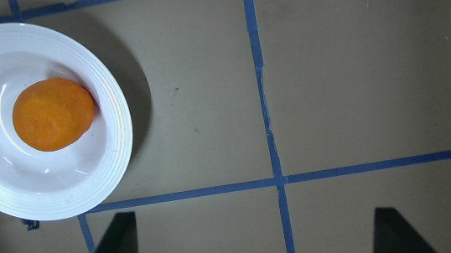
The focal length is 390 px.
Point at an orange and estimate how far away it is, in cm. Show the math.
Location: (55, 109)
Edge pixels: (36, 83), (69, 143)
Size in pixels = sqrt((69 - 36)^2 + (143 - 83)^2) = 68 px
True size: about 6.8 cm
Depth = focal length * true size / size in pixels = 390 * 6.8 / 68 = 39.0 cm
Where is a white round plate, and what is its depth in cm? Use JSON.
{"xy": [23, 182], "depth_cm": 44.4}
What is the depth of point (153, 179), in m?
0.46
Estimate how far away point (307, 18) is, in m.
0.40
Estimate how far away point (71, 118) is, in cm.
37.3
